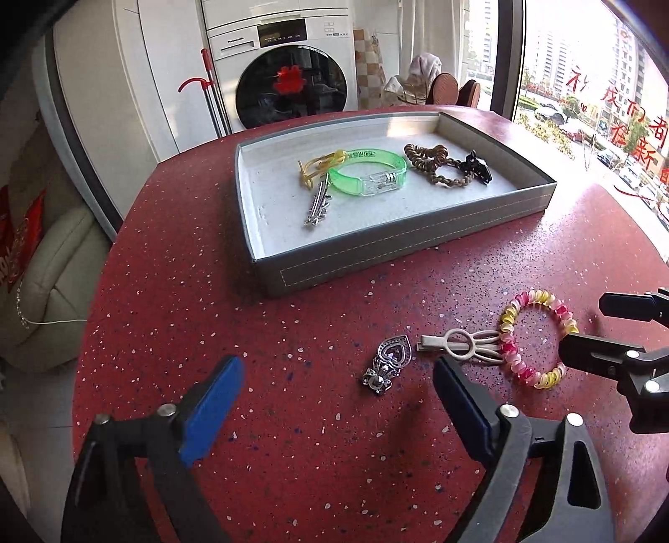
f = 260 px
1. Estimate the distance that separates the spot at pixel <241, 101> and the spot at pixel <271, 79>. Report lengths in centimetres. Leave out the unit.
15.9
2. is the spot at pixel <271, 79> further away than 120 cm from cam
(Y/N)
N
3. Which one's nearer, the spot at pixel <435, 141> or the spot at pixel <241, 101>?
spot at pixel <435, 141>
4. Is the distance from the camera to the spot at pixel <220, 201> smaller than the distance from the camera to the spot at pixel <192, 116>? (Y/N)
Y
